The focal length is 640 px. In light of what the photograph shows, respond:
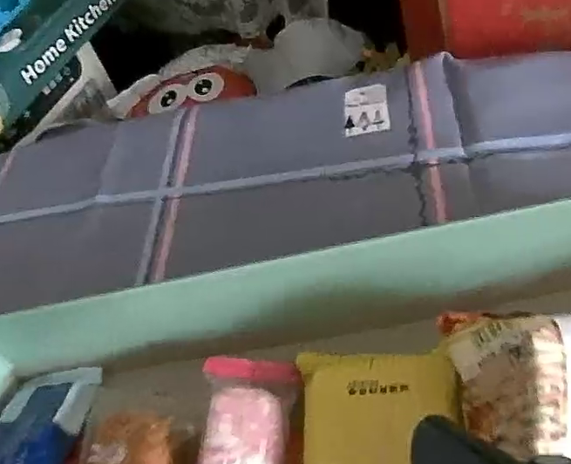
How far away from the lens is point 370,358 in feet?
0.826

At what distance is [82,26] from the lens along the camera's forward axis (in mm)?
789

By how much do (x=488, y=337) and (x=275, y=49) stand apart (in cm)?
65.7

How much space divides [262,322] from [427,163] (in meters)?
0.137

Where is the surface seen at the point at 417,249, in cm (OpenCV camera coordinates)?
(5.2, 0.7, 25.0)

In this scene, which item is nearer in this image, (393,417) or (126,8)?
(393,417)

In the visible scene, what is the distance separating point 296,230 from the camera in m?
0.346

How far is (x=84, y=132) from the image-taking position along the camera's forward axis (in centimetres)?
46.9

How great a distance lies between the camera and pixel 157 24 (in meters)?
0.985

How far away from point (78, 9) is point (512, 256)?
0.698 m

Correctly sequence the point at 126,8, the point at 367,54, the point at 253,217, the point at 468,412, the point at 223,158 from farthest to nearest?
1. the point at 126,8
2. the point at 367,54
3. the point at 223,158
4. the point at 253,217
5. the point at 468,412

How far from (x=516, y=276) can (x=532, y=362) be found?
0.077m

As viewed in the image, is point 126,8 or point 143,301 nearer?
point 143,301

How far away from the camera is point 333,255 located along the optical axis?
0.252 meters

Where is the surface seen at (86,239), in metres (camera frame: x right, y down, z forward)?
(-0.122, 0.004, 0.388)

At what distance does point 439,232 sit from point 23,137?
25.12 inches

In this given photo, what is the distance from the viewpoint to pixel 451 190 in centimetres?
33.5

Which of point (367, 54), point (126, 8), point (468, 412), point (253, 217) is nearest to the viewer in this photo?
point (468, 412)

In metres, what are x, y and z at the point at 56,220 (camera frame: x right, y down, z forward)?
(-0.150, -0.009, 0.409)

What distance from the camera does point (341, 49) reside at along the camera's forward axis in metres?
0.776

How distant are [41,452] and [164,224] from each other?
16.2 centimetres

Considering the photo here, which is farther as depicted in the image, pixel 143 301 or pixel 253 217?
pixel 253 217

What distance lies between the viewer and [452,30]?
477 mm
